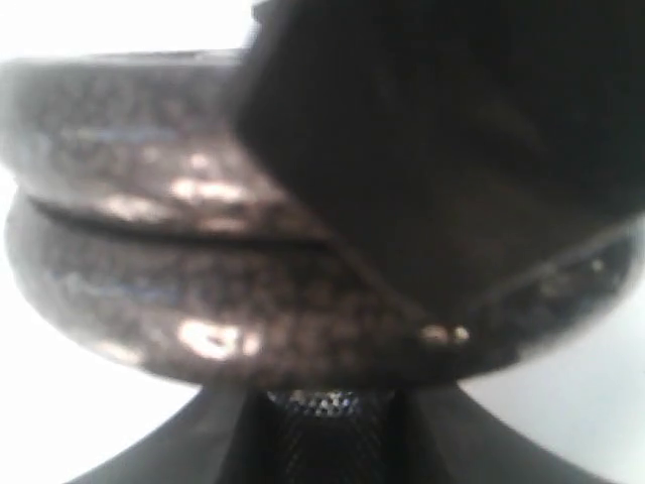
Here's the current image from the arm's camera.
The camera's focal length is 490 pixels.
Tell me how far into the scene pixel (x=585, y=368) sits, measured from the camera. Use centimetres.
Its depth is about 18.1 centimetres.
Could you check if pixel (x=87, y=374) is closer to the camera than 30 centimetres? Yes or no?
yes
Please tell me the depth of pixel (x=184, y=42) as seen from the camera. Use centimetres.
18.9 centimetres or so.
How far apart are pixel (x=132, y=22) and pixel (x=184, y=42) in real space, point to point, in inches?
Straight line: 0.8 inches.
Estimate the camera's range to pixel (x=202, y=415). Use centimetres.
Roughly 7.6 centimetres.
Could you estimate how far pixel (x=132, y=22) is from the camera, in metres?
Maybe 0.186 metres.
